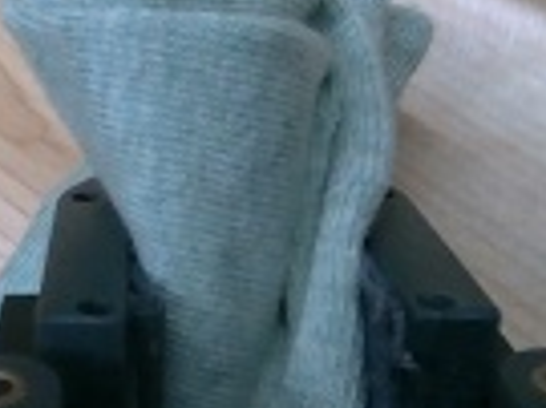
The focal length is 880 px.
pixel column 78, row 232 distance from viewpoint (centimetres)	8.7
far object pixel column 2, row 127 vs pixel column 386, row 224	pixel column 2, row 127
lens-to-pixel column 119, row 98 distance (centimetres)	8.1
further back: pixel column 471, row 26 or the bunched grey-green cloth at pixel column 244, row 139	pixel column 471, row 26
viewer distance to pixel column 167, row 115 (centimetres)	8.1
